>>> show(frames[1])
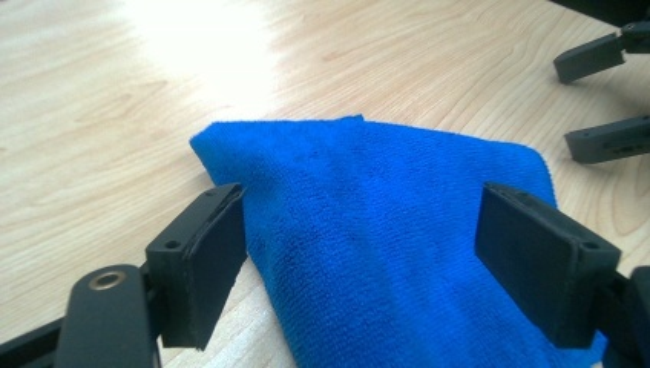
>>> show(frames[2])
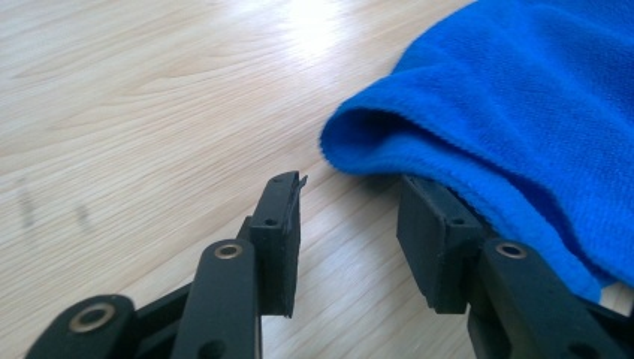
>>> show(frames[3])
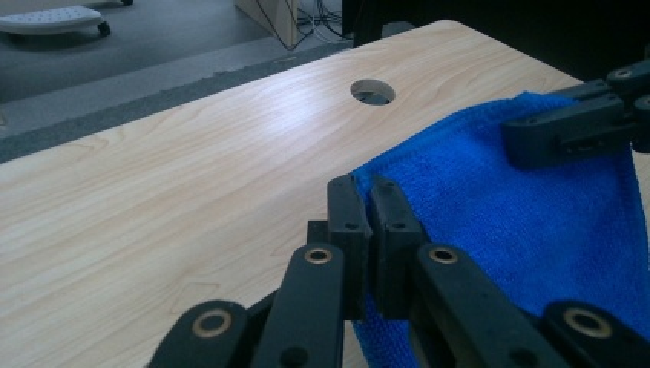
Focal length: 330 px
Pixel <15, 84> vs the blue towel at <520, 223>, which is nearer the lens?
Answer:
the blue towel at <520, 223>
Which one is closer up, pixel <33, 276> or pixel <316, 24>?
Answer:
pixel <33, 276>
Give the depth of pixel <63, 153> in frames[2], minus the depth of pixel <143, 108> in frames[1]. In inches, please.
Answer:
-2.3 inches
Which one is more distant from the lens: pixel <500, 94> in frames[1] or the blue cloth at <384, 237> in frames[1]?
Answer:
pixel <500, 94> in frames[1]
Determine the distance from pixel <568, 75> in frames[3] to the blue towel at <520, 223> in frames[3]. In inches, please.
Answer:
approx. 15.7 inches
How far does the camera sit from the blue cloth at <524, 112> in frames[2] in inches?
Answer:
approx. 5.7 inches
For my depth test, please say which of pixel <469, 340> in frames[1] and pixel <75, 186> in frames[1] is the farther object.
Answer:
pixel <75, 186> in frames[1]
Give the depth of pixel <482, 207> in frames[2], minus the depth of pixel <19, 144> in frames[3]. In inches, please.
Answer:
-36.9 inches
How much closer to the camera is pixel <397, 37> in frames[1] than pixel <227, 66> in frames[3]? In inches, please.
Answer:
43.7 inches
